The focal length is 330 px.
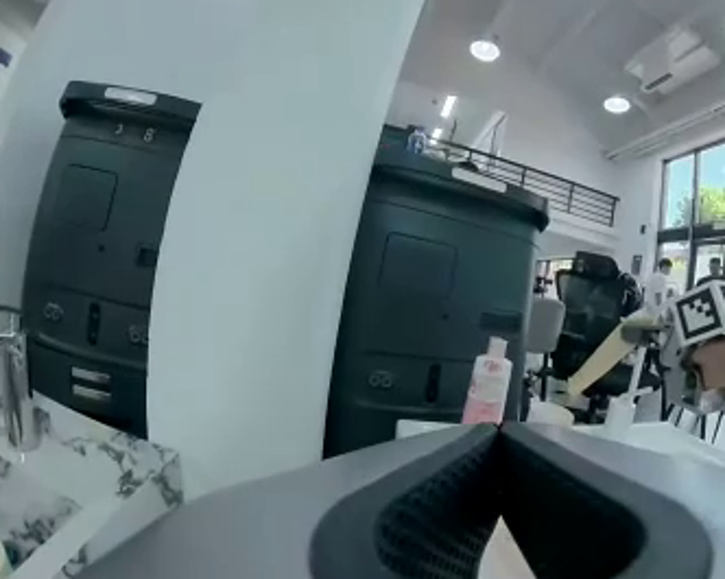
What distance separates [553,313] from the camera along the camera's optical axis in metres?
1.36

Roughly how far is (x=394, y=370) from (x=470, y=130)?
5895 mm

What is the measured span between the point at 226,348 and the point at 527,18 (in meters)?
6.23

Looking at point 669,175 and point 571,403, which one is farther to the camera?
point 669,175

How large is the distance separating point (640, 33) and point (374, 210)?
5.89 metres

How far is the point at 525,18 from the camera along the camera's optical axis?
3924mm

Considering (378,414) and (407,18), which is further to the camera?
(378,414)

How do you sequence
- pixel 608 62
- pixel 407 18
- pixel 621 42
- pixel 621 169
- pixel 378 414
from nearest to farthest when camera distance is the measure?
pixel 407 18, pixel 378 414, pixel 621 42, pixel 608 62, pixel 621 169

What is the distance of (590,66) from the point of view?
13.289 ft

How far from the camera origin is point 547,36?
4.03m

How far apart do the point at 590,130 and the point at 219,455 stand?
727.8 cm

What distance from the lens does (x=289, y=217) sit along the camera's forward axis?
1.365 feet

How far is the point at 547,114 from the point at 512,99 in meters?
0.77

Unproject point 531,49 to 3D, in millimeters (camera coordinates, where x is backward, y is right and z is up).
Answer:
(-4452, 2648, 4337)

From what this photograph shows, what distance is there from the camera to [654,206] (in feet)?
14.39

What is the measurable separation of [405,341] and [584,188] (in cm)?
653.5

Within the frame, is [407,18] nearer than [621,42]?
Yes

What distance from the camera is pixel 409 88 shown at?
5346mm

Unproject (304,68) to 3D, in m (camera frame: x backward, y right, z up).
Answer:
(-0.403, -0.094, 0.282)

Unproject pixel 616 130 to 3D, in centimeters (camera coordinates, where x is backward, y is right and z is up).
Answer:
(-478.3, 483.7, 329.1)

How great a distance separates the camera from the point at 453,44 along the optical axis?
4.83 metres

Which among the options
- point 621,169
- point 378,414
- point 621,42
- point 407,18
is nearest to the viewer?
point 407,18

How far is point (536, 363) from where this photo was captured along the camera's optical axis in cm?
140.0
